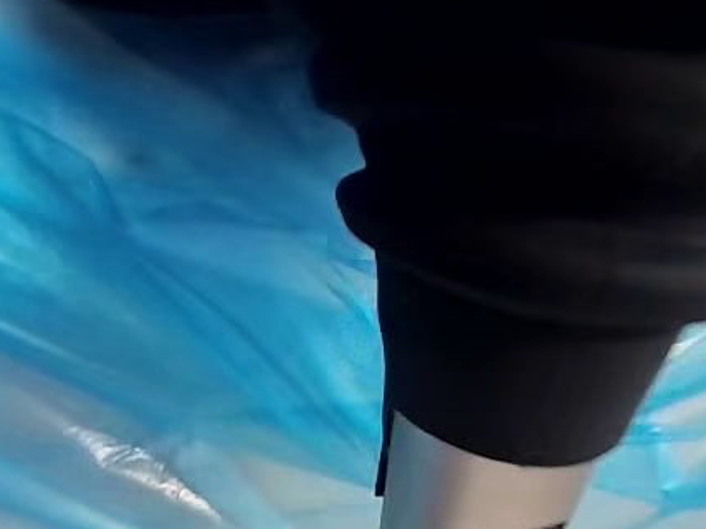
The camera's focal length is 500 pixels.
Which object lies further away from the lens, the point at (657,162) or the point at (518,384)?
I'd go with the point at (518,384).
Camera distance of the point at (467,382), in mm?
That's 140 mm.
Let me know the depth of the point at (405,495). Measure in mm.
171 mm or so.
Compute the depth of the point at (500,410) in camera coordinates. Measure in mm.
140 mm or so.
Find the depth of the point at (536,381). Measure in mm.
The depth is 134 mm.
